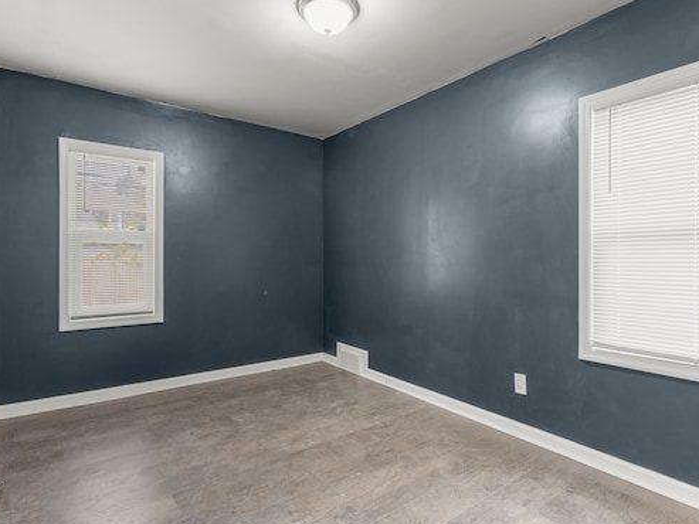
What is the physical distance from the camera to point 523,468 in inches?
90.6

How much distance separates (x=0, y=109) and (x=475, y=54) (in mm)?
3500

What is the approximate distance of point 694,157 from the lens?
6.34 ft

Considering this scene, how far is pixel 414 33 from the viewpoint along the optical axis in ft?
8.43

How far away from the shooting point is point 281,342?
14.9 ft

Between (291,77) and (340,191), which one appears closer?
(291,77)

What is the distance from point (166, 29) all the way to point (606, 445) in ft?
11.8

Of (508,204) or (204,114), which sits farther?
(204,114)

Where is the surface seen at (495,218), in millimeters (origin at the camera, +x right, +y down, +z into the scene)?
(1050, -309, 2893)

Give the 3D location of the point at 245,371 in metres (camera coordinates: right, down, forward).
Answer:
(-1.06, 1.14, 4.29)

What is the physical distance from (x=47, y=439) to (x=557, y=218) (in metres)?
3.59

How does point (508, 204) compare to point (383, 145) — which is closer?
point (508, 204)

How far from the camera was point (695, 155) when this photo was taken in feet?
6.32

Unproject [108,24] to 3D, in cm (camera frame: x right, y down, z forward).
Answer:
(-145, -144, 258)

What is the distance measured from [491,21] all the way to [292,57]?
1342mm

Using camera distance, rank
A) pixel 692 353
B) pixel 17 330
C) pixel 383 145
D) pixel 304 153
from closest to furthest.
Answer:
pixel 692 353 → pixel 17 330 → pixel 383 145 → pixel 304 153

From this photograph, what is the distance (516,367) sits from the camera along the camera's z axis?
2.74 metres

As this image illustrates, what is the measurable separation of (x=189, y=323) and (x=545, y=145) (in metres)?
3.40

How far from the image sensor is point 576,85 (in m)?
2.41

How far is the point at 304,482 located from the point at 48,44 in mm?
3222

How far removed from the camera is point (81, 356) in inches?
137

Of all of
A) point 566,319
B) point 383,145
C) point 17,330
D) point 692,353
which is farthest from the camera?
point 383,145

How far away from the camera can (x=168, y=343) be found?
3884 mm
